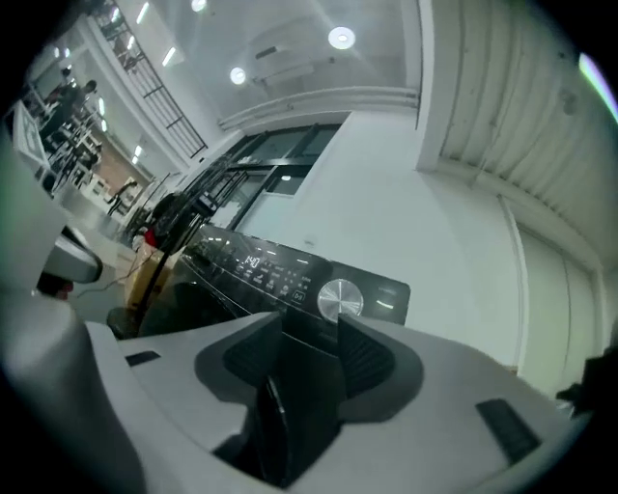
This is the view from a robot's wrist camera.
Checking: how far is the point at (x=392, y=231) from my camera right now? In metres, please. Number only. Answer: 1.02
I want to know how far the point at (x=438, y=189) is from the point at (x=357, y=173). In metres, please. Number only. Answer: 0.84
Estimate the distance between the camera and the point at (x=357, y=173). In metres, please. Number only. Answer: 1.41
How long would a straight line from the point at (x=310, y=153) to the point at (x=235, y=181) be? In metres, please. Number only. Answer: 1.57
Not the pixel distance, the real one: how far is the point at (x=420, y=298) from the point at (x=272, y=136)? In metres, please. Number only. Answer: 4.87
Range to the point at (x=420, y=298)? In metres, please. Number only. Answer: 0.76
